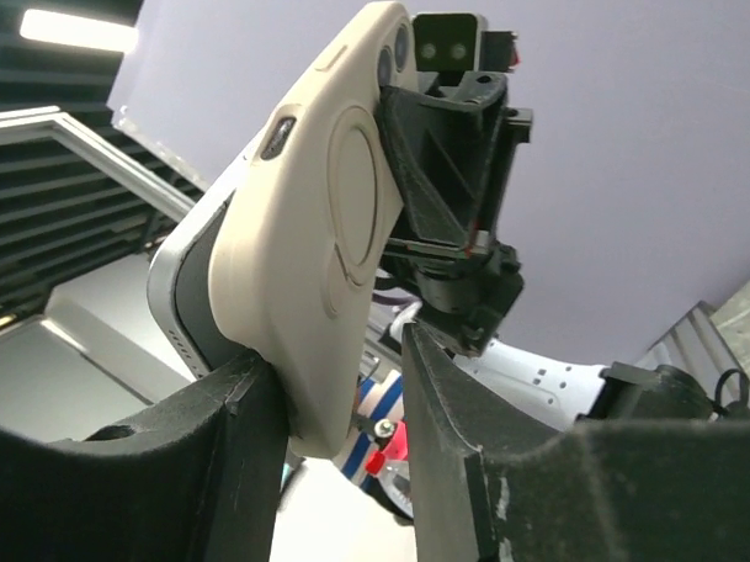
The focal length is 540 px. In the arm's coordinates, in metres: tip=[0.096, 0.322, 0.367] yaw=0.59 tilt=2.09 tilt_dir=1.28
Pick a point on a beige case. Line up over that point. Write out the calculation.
Beige case: pixel (317, 203)
Spot straight below the gripper: (347, 330)
Gap right in the image ≈ 0.022 m, ignoring height (the point only appears left of the landing spot because of the viewpoint)
Gap up in the image ≈ -0.019 m, ignoring height (the point only appears above the landing spot because of the viewpoint)
Image right, in the arm's axes = (cos(yaw), sin(yaw)) = (cos(0.59), sin(0.59)) = (0.831, 0.556)
Image up, in the arm's axes = (-sin(yaw), cos(yaw)) = (-0.556, 0.831)
Move = gap right · image right + gap up · image up = 0.022 · (0.831, 0.556) + (-0.019) · (-0.556, 0.831) = (0.029, -0.004) m
Goal = tip + move = (0.096, 0.322) + (0.029, -0.004) = (0.125, 0.318) m
Length of the move = √(0.029² + (-0.004)²) = 0.029 m
Lined up before the move (within 0.02 m)? 0.029 ≥ 0.02, so no
